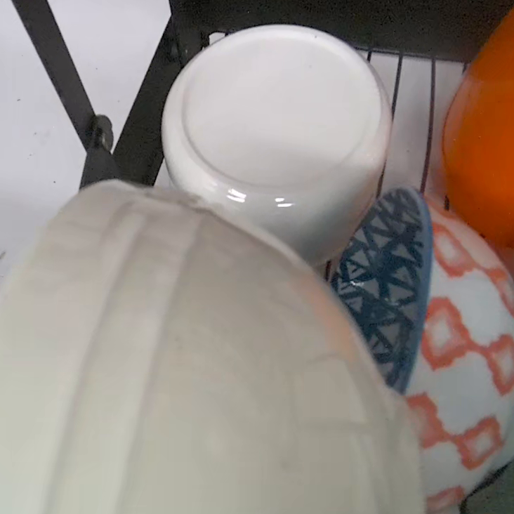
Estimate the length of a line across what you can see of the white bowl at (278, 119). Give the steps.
Actual size ≈ 10.0 cm
Edges: (183, 70), (378, 182)
Apparent size = √((378 - 183)² + (182 - 70)²) = 225 px
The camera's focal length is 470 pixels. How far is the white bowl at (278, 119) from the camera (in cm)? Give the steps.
Depth = focal length × actual size / apparent size = 470 × 10.0 / 225 = 20.9 cm
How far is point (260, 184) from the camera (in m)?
0.196
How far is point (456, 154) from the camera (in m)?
0.232
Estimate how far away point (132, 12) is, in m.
0.358
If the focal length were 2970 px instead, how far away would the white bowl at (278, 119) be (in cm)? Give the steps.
Depth = focal length × actual size / apparent size = 2970 × 10.0 / 225 = 132.0 cm
